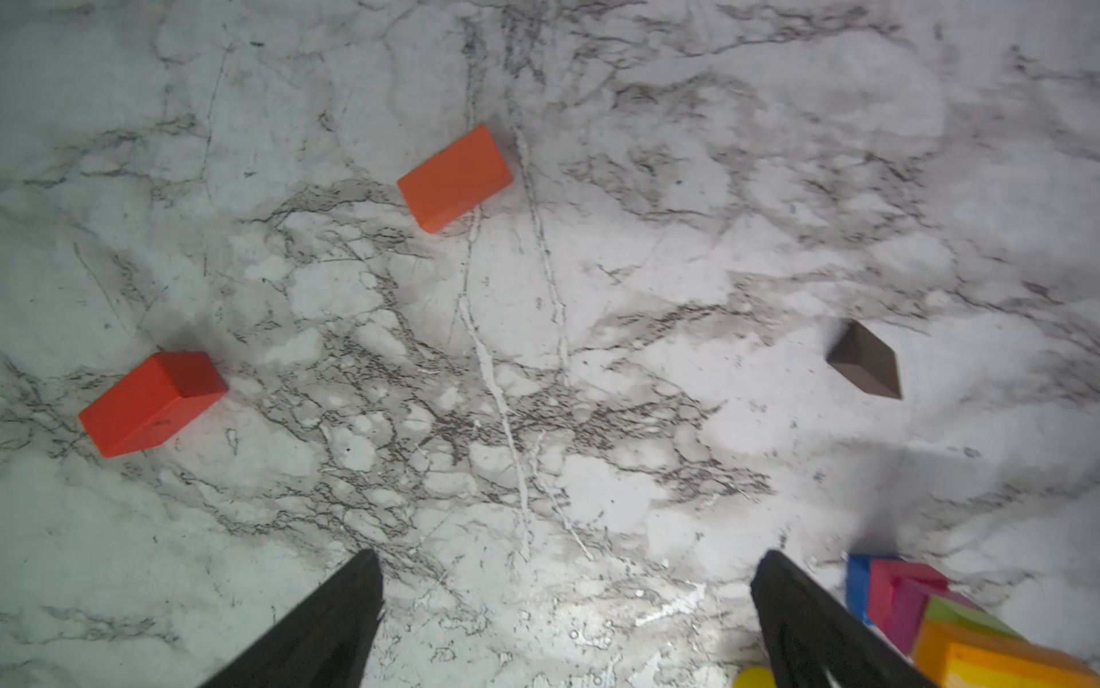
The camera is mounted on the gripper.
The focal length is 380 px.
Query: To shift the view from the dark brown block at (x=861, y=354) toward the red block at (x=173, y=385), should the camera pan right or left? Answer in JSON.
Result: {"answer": "left"}
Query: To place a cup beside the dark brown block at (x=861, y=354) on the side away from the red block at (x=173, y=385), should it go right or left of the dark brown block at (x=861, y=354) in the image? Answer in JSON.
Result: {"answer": "right"}
